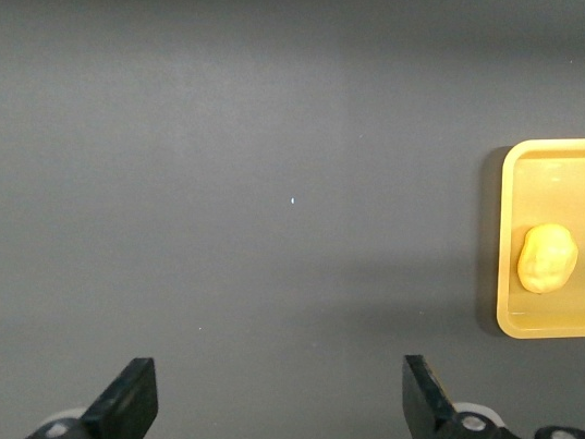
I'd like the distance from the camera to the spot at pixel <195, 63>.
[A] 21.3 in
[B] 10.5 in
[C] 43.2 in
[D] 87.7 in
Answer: A
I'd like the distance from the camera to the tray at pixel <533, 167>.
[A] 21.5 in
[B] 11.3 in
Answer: A
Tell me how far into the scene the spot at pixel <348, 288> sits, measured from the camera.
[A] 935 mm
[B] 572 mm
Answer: B
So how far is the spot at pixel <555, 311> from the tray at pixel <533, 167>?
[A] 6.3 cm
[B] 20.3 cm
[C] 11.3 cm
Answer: B
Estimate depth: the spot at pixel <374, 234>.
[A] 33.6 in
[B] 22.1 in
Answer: B
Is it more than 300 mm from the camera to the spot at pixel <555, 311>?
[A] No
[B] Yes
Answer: B
